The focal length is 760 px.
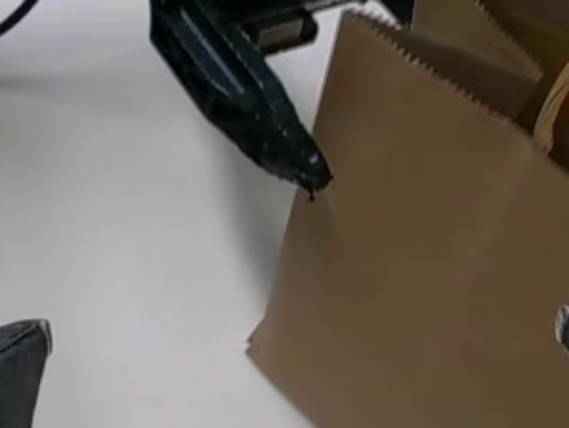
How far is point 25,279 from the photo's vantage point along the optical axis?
0.307 meters

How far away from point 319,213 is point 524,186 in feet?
0.224

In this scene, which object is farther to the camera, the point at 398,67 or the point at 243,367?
the point at 243,367

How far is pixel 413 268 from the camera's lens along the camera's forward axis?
0.201 meters

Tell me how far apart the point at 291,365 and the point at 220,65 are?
120 millimetres

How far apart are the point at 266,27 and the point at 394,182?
86 mm

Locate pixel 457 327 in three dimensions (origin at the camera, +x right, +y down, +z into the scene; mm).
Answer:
(45, 30, 198)

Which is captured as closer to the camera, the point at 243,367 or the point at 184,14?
the point at 184,14

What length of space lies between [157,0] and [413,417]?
145mm

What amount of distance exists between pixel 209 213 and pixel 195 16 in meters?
0.136

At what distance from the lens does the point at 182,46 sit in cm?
20.9

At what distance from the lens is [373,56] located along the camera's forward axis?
186mm

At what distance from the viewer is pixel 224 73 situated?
20.0cm

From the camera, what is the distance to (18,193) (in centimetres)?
33.3

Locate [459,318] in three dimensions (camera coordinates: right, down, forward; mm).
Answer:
(45, 27, 196)

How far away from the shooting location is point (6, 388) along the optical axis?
83 mm

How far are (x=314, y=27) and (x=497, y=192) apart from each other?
0.117 meters

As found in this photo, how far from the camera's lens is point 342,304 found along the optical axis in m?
0.233

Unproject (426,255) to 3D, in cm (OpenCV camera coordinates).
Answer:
(3.6, 1.1, 19.6)

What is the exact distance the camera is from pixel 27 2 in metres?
0.369
